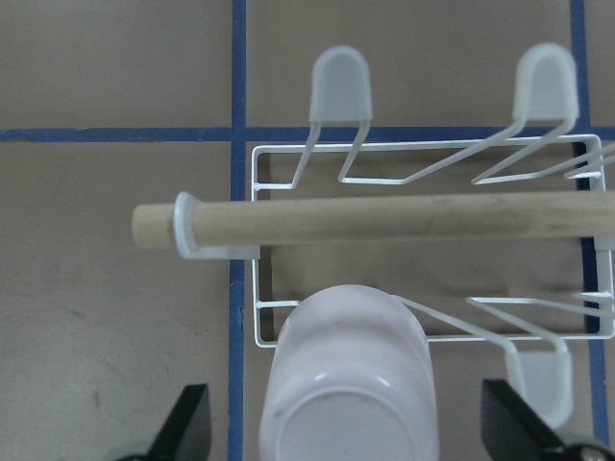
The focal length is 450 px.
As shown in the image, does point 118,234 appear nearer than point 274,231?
No

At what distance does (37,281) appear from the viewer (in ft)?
1.002

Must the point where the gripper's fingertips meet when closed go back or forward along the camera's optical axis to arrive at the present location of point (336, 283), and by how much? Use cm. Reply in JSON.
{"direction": "forward", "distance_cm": 13.9}

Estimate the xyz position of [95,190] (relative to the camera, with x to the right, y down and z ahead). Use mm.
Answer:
(-148, -28, 309)

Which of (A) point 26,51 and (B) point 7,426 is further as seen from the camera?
(A) point 26,51

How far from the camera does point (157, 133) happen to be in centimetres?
31.1

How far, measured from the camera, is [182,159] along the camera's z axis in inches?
12.17

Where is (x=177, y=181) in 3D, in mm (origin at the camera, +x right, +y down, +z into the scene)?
(-91, -34, 308)

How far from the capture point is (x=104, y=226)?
0.307 metres

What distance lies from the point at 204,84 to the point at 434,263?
0.201 m

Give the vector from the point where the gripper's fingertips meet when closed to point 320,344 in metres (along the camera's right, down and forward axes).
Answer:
(-0.008, -0.017, 0.001)

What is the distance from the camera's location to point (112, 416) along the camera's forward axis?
297 mm

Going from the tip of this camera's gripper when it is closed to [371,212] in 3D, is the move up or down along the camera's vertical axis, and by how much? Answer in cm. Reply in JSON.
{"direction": "up", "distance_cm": 6.3}

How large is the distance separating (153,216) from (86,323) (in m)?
0.213

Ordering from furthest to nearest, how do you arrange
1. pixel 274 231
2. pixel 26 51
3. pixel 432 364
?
1. pixel 26 51
2. pixel 432 364
3. pixel 274 231

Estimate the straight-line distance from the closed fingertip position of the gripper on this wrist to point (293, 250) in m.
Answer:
0.150

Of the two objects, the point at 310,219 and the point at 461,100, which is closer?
the point at 310,219

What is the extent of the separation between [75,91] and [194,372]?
0.213 meters

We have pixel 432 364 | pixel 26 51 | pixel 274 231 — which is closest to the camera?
pixel 274 231

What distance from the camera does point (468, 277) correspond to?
0.297 meters

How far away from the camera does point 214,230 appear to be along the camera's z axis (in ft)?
0.421

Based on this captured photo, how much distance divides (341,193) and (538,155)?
0.445 ft

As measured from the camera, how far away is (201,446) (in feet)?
0.442

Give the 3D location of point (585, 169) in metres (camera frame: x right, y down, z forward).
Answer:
(0.178, -0.039, 0.287)

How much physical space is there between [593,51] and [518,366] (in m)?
0.269

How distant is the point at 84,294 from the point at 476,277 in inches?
10.41

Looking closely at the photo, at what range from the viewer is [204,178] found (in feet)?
1.009
